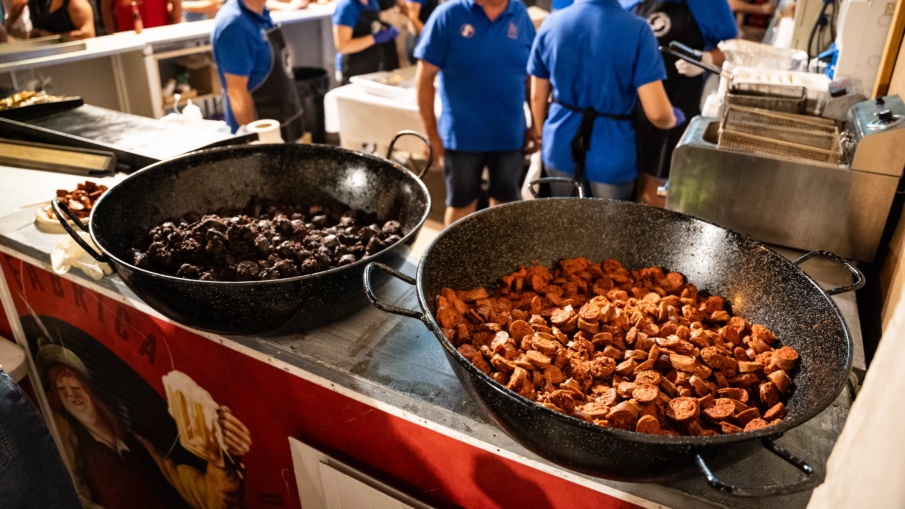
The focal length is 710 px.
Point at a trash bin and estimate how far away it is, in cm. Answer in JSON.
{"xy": [312, 99], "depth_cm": 376.2}
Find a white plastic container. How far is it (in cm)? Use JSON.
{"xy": [389, 83], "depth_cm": 302.0}
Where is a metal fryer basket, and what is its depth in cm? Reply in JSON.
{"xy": [779, 135], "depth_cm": 139.6}
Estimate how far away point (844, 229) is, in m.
1.306
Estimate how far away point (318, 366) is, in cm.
109.8
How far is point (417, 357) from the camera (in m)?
1.111
